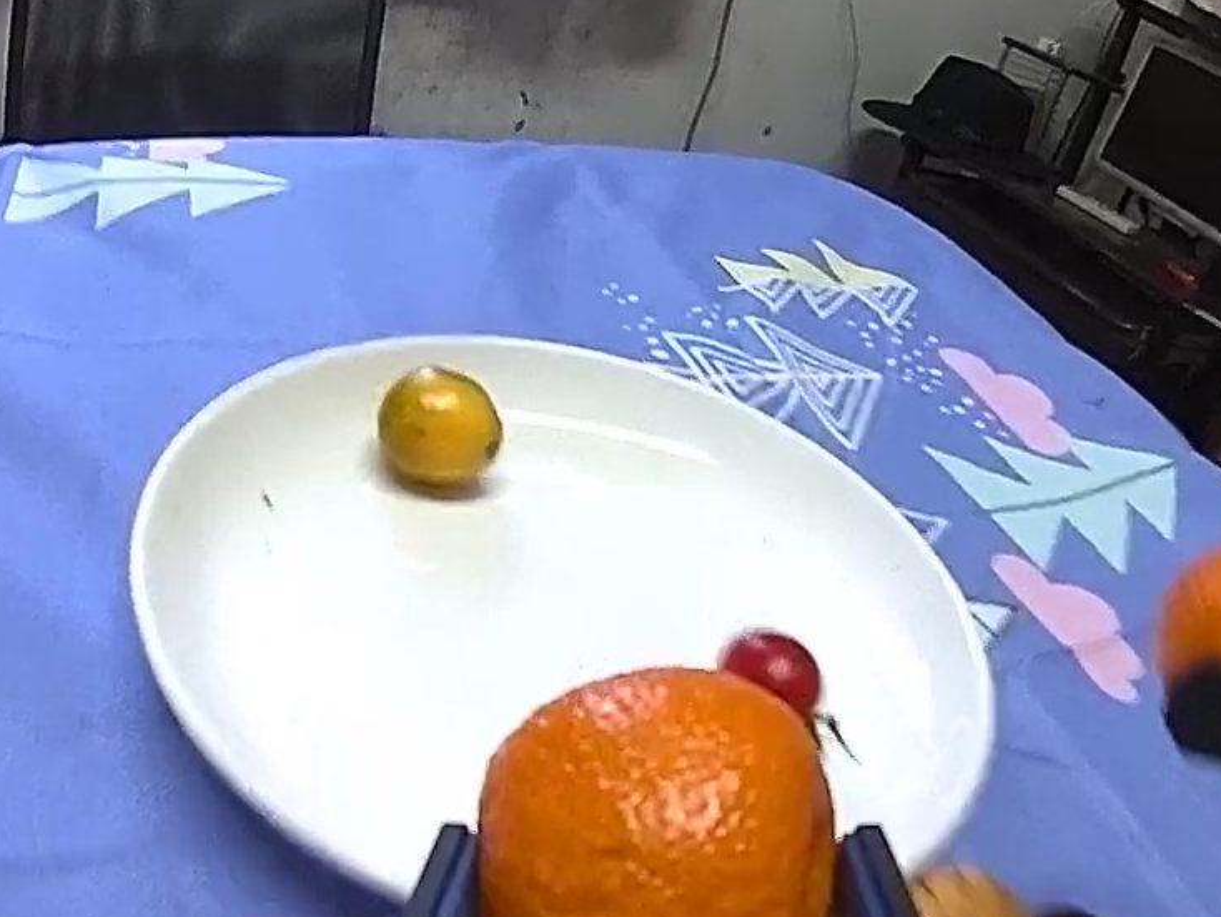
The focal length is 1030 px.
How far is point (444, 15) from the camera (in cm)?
124.5
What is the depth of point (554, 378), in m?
0.383
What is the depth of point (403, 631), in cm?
29.1
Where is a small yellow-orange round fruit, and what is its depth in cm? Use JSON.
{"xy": [436, 428], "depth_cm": 32.4}
